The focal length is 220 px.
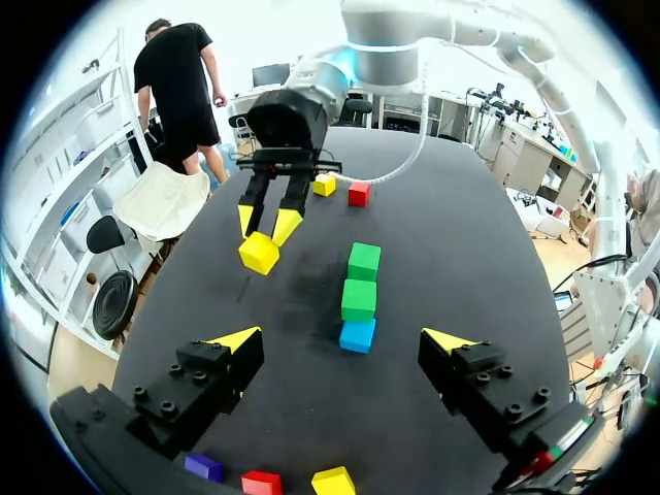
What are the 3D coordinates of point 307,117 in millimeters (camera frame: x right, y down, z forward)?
(-32, -135, 186)

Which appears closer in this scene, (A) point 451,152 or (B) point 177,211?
(A) point 451,152

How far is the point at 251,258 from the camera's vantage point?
0.215 metres

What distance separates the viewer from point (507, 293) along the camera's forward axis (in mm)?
249

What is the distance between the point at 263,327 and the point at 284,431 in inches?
4.87

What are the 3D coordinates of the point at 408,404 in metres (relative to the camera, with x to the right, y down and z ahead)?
(0.070, 0.156, 0.174)

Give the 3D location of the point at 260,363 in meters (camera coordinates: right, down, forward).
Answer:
(-0.041, 0.057, 0.096)

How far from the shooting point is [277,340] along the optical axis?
22.4 centimetres

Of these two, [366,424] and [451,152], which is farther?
[451,152]

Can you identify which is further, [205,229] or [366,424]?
[205,229]

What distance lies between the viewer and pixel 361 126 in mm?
2014

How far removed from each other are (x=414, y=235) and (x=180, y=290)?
14.57 inches

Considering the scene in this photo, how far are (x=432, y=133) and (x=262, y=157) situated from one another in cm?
294.3

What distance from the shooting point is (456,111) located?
82.63 inches

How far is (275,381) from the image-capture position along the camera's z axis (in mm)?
193

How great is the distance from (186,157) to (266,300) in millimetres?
1336

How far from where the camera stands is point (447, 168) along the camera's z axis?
47.6cm

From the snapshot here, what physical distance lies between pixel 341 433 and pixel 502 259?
0.345 metres

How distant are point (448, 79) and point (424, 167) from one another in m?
2.614

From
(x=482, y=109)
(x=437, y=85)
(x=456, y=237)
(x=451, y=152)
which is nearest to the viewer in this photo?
(x=456, y=237)

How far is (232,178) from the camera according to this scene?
45.2 cm

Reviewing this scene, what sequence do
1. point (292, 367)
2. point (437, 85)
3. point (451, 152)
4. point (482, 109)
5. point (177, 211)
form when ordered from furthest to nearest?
point (437, 85)
point (482, 109)
point (177, 211)
point (451, 152)
point (292, 367)

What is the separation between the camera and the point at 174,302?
0.245 meters
